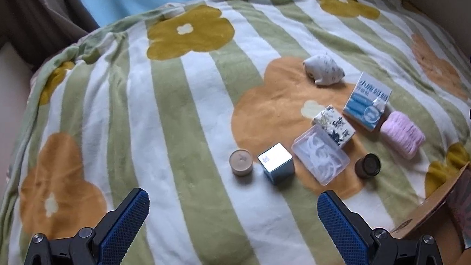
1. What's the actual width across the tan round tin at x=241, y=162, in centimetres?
My estimate is 3.4 cm.
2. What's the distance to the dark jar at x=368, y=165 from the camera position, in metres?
About 0.247 m from the camera.
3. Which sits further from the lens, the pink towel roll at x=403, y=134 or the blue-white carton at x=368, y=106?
The blue-white carton is deeper.
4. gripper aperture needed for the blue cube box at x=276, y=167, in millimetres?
Approximately 43 mm.
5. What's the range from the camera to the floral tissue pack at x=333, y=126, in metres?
That's 0.281 m.
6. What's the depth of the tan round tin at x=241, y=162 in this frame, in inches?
Roughly 11.2 in.
